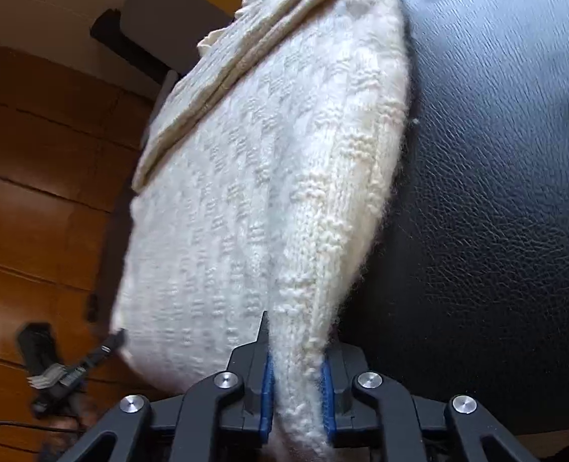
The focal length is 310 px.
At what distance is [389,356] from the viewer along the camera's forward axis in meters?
0.104

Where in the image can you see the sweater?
[268, 187]

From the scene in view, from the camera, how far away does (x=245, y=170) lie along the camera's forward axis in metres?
0.198

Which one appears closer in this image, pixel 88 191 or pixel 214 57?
pixel 214 57

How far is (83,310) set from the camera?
110.0cm

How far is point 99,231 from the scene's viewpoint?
4.107 ft

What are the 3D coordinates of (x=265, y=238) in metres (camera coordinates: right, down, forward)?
(-0.010, 0.004, 0.155)

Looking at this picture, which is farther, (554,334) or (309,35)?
(309,35)

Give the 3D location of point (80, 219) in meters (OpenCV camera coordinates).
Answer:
(-0.945, -0.058, 1.206)

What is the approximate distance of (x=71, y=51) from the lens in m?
1.202

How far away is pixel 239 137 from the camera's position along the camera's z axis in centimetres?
22.1

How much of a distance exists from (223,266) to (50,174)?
1.480m

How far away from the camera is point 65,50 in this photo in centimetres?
118.6

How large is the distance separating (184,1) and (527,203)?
1.223 meters

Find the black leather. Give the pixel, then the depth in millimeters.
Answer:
(549,187), 72 millimeters

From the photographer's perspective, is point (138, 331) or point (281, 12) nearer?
point (281, 12)

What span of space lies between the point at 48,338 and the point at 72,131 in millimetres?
1378

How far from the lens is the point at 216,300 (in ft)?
0.585

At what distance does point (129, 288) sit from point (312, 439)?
321 mm
